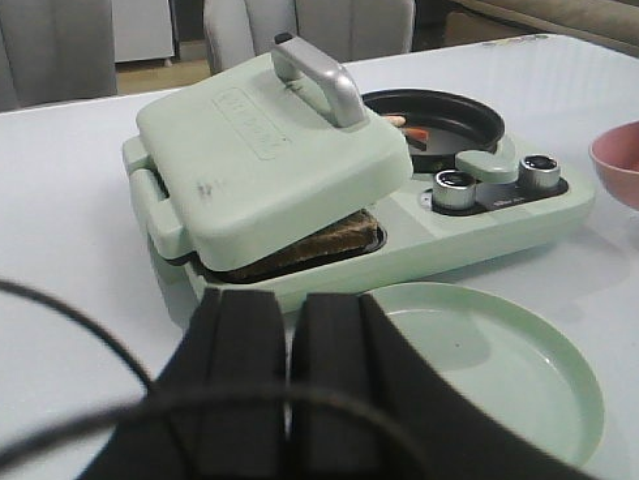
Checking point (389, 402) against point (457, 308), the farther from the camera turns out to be point (457, 308).
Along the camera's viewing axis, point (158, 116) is 0.562 m out.
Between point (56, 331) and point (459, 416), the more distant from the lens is point (56, 331).
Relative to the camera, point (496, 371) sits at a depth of 0.444 m.
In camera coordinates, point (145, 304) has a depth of 0.507 m.
